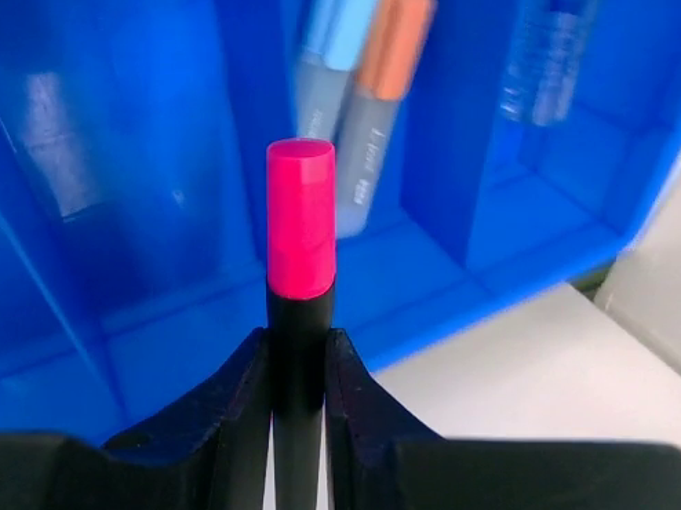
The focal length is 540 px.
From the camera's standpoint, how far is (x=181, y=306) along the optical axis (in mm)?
242

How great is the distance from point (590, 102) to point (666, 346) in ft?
1.073

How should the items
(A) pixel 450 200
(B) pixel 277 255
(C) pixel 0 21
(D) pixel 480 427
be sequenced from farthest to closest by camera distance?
(D) pixel 480 427, (A) pixel 450 200, (C) pixel 0 21, (B) pixel 277 255

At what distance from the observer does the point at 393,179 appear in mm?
276

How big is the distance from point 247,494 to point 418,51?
0.180 meters

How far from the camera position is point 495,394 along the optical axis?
0.439 m

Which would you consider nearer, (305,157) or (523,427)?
(305,157)

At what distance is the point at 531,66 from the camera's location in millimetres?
250

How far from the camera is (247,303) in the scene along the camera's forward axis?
24.5cm

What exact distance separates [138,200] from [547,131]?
0.679ft

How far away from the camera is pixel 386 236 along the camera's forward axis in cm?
27.6

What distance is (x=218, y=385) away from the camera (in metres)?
0.098

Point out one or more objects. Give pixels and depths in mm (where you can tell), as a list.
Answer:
- blue tray (32, 149): 182 mm
- light-blue-capped marker (342, 18): 189 mm
- orange-capped marker (388, 53): 208 mm
- pink-capped black highlighter (301, 239): 119 mm
- clear pen (556, 25)

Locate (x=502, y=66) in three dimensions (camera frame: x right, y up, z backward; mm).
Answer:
(56, 66, -192)

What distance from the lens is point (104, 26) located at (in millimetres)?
171

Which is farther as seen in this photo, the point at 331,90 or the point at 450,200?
the point at 450,200

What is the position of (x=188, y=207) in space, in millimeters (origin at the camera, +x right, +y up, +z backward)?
(-65, 20, -229)

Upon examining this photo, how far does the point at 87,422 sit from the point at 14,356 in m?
0.051
